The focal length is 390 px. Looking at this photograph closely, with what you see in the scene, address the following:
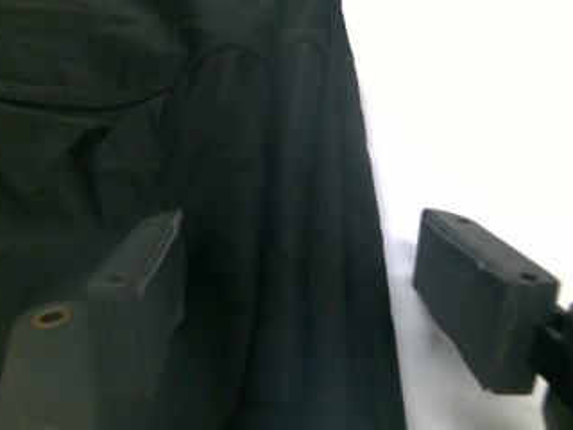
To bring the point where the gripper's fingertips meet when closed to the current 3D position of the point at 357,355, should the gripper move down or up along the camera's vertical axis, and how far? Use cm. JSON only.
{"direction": "down", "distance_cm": 3.1}

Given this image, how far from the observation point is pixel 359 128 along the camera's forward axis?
13.9 centimetres

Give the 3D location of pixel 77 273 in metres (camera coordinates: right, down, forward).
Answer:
(-0.078, 0.022, 0.142)

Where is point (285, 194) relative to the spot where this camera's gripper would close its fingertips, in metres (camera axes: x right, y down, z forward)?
(-0.003, -0.013, 0.015)

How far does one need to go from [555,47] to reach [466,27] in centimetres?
3.4

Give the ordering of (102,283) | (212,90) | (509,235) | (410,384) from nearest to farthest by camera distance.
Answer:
(102,283) < (410,384) < (509,235) < (212,90)

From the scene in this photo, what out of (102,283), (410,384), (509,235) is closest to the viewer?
(102,283)

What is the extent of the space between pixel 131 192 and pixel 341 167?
0.086 metres

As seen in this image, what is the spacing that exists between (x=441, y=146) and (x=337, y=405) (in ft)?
0.318

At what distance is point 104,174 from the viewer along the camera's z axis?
16.0cm

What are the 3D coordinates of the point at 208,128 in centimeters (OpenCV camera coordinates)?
(-3.2, -3.5, 15.7)

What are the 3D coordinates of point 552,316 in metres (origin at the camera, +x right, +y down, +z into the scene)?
(0.047, 0.018, 0.070)

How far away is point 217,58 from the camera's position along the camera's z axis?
0.166 meters

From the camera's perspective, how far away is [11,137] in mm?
167

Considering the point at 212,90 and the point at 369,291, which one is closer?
the point at 369,291

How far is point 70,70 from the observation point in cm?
17.7

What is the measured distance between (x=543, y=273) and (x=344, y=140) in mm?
82

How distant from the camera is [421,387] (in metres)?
0.096

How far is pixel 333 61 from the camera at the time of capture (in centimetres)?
15.8

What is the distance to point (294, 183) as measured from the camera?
0.130 m

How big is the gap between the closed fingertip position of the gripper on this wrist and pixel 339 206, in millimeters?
21

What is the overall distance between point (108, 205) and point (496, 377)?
5.64 inches

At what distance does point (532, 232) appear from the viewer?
0.130m

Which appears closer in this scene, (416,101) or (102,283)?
(102,283)

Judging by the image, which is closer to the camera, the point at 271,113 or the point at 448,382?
the point at 448,382

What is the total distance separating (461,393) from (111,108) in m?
0.175

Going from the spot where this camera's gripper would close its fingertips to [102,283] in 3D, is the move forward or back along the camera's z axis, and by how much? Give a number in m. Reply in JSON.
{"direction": "back", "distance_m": 0.049}
